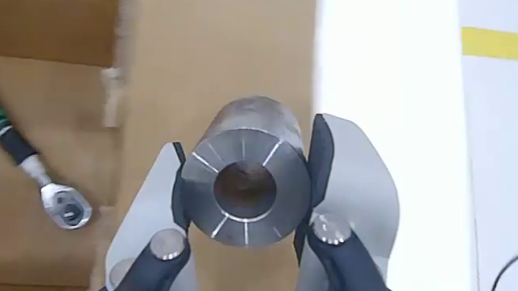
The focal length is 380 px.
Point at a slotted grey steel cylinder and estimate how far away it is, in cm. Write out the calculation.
Pixel: (245, 177)
Edges: (183, 185), (305, 162)
Apparent size = √((305 − 183)² + (185 − 162)²) = 124 px
Real size ≈ 3.4 cm
Depth = focal length × real size ÷ apparent size = 380 × 3.4 ÷ 124 = 10.4 cm
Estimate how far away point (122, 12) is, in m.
0.267
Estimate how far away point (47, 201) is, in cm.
33.8
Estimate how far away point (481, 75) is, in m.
1.167
